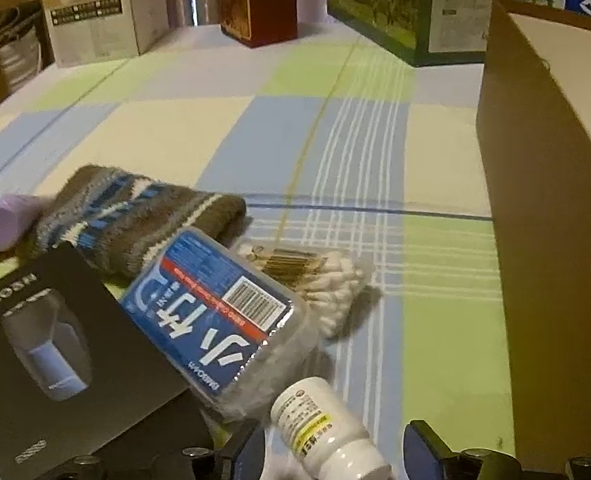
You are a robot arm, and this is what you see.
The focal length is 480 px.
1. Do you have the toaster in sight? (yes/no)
No.
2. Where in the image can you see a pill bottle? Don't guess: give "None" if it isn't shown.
(329,444)
